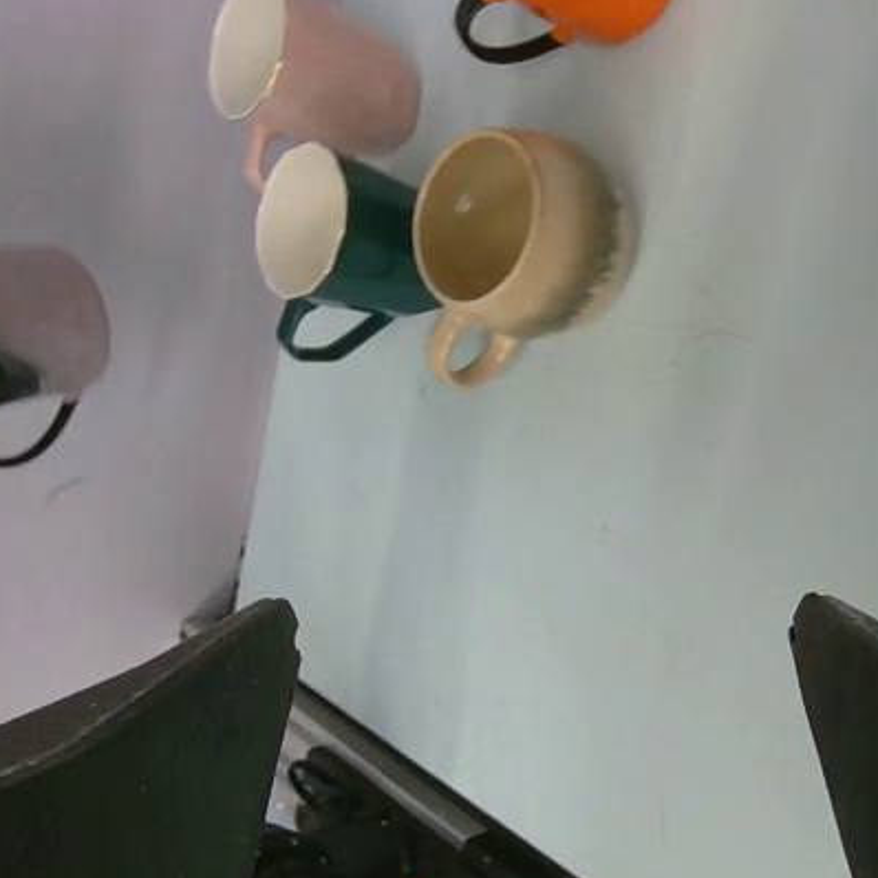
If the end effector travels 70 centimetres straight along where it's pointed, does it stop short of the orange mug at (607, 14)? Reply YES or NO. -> NO
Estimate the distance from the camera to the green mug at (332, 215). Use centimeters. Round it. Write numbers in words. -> forty-seven centimetres
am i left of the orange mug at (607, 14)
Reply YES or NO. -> YES
